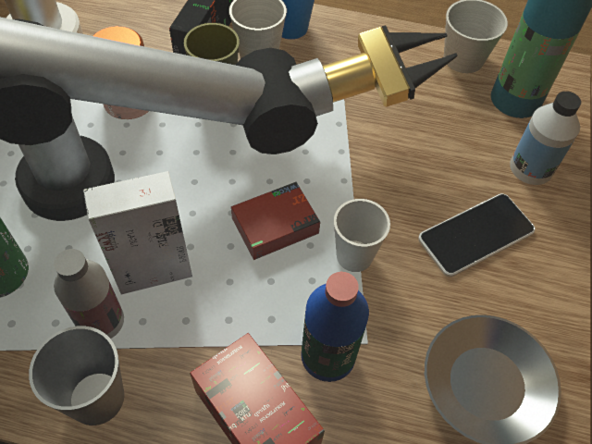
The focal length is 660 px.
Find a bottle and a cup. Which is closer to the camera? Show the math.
Bottle: at (334, 327), depth ≈ 62.6 cm
Cup: at (79, 375), depth ≈ 71.6 cm
Comparison: 62.6 < 71.6
Answer: bottle
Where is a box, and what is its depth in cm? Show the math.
Location: (139, 231)
Opposite edges: (98, 242), (180, 224)
Size in pixels = √((180 - 98)² + (242 - 224)²) = 84 px
Actual size ≈ 8.6 cm
Depth = focal length · actual size / size in pixels = 660 · 8.6 / 84 = 67.6 cm
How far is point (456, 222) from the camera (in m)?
0.848
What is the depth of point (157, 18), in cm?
105.0
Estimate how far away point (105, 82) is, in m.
0.696
